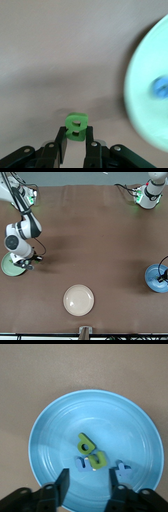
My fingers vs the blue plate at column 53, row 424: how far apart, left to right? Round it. Left by 2 inches
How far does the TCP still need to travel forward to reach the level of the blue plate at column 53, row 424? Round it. Approximately 2 inches
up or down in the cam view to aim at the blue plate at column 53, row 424 Up
